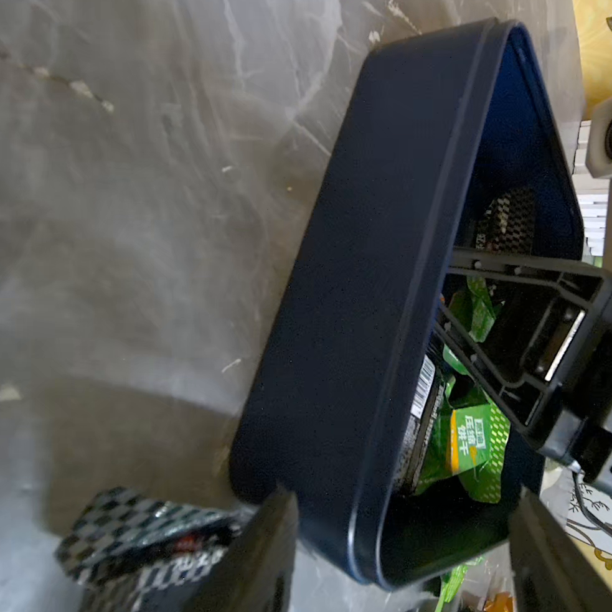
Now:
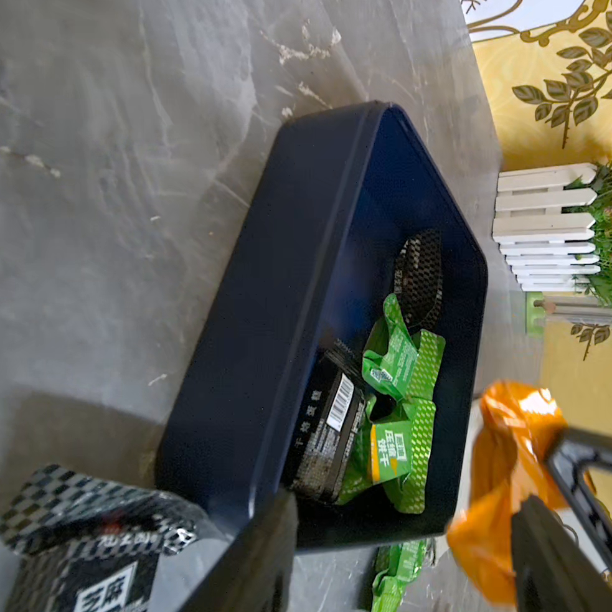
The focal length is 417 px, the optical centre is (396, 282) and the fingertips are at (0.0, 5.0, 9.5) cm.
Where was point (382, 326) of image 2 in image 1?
[463, 299]
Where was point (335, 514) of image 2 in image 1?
[412, 507]
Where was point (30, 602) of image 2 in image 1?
out of view
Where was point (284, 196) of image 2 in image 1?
[375, 143]
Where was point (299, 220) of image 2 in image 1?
[398, 174]
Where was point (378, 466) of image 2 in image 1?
[458, 455]
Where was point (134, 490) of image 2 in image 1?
[213, 513]
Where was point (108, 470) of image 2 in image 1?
[179, 473]
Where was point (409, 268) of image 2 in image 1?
[495, 232]
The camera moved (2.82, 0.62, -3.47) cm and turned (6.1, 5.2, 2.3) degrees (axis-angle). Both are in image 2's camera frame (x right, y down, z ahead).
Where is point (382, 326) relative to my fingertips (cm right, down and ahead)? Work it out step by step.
Match in image 1: (463, 299)
Lens distortion: small
Without the rotation = (463, 299) rotated by (-6.1, -5.2, -2.3) degrees = (427, 341)
Shift in x = 427 - 382 = 45 px
Pixels from centre = 427 - 396 = 31 px
Depth = (focal length * move right - pixels from centre * move ahead) / shift = (417 * 2.82 - 31 * (-3.47)) / 45 = (1175.94 - (-107.57)) / 45 = 1283.51 / 45 = 28.5 cm
Right of the camera = (x - centre x) * depth / focal length = (382 - 396) * 28.5 / 417 = -1.0 cm
Down from the camera = (y - centre y) * depth / focal length = (326 - 282) * 28.5 / 417 = 3.0 cm
Offset = (right, down, depth) - fingertips = (-1.0, 3.0, 28.5) - (0.0, 5.0, 9.5) = (-1.0, -2.0, 19.0) cm
Is that point where the fingertips would close? no
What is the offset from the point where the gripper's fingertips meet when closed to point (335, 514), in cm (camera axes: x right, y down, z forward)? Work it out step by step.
Match in image 1: (412, 507)
Lens distortion: small
Without the rotation = (412, 507) rotated by (-6.1, -5.2, -2.3) degrees = (384, 568)
Shift in y = 568 - 514 = 54 px
Pixels from centre = 568 - 282 = 286 px
Depth = (focal length * move down - pixels from centre * move ahead) / shift = (417 * 0.62 - 286 * (-3.47)) / 54 = (258.54 - (-992.42)) / 54 = 1250.96 / 54 = 23.2 cm
Right of the camera ≈ -3.4 cm
Down from the camera ≈ 12.2 cm
Offset = (right, down, depth) - fingertips = (-3.4, 12.2, 23.2) - (0.0, 5.0, 9.5) = (-3.4, 7.2, 13.7) cm
Is that point where the fingertips would close? no
